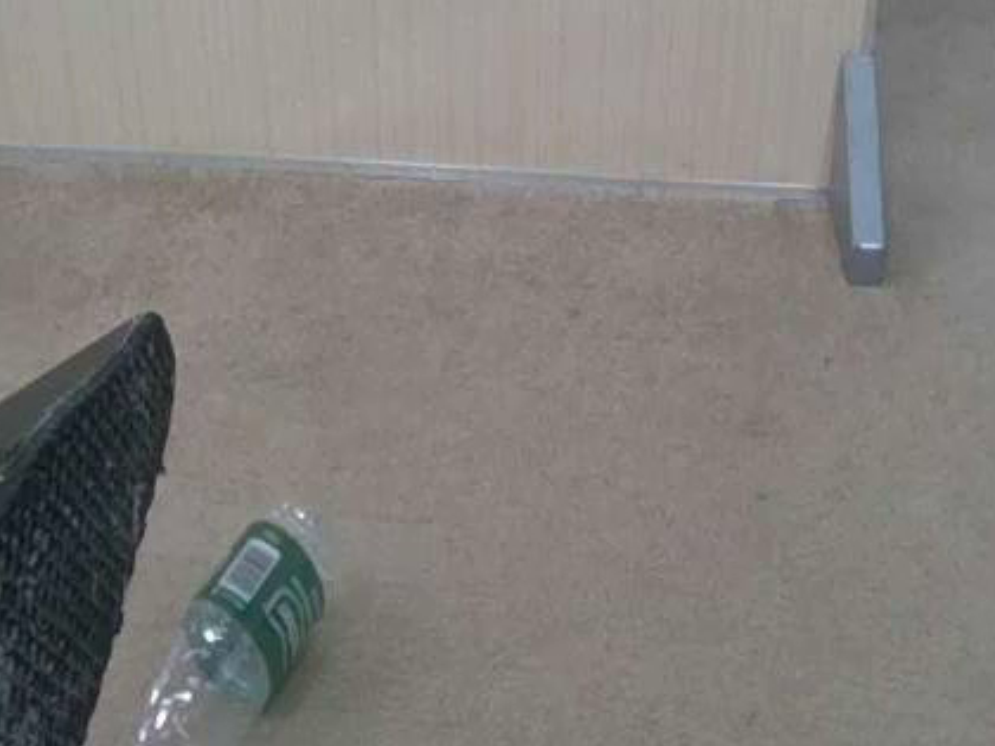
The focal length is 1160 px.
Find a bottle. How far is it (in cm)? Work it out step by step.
Position in the image: (216, 669)
Edges: (169, 657), (261, 715)
Size in pixels = sqrt((261 - 169)^2 + (715 - 657)^2) = 109 px
Actual size ≈ 5.7 cm
Distance = focal length * actual size / size in pixels = 1160 * 5.7 / 109 = 60.7 cm
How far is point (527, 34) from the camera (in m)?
1.05
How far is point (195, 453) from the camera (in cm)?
79.6
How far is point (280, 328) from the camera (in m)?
0.91
